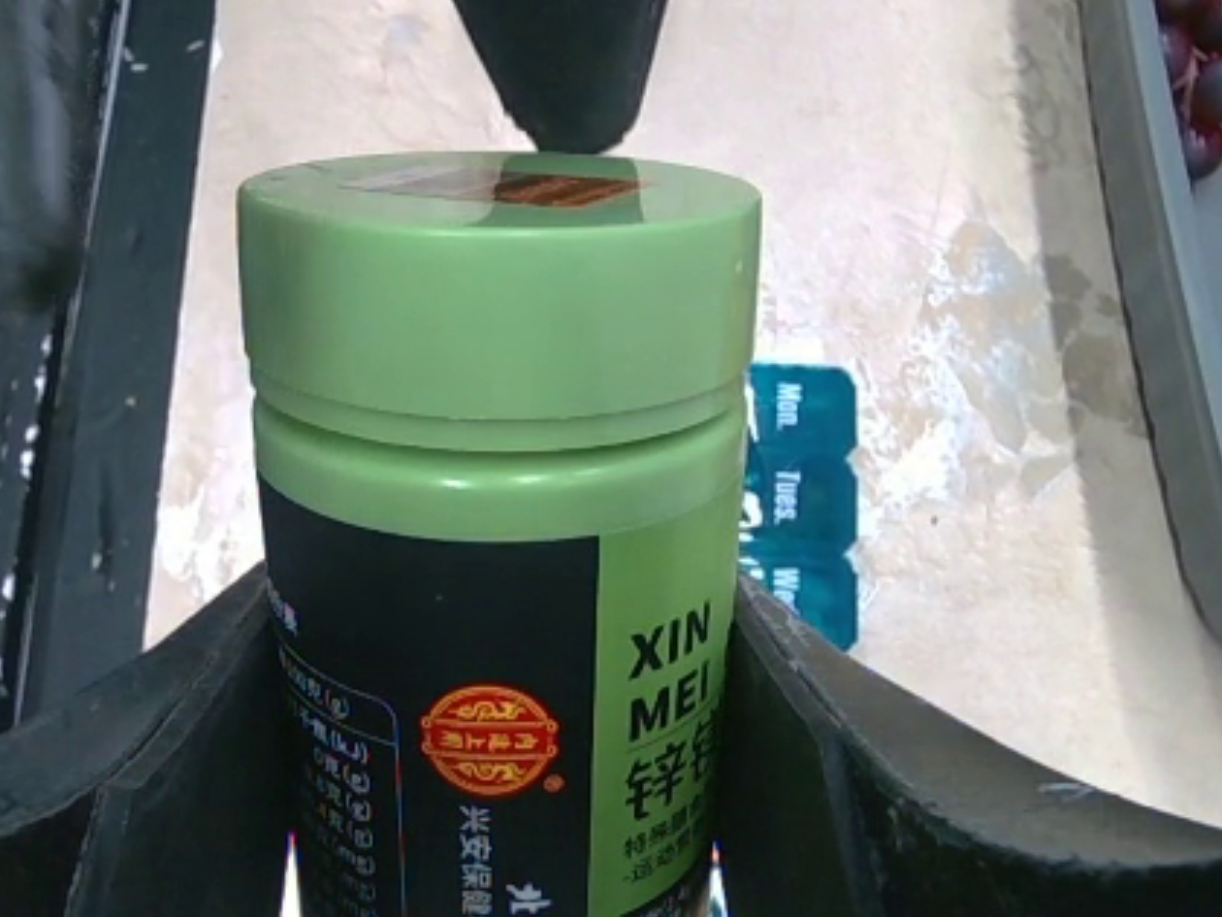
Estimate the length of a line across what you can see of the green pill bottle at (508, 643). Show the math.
Actual size ≈ 4.3 cm
Opposite edges: (280, 643), (725, 643)
Size in pixels = 725 - 280 = 445 px
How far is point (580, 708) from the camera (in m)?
0.10
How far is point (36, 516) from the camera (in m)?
0.36
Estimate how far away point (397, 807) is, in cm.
10.7
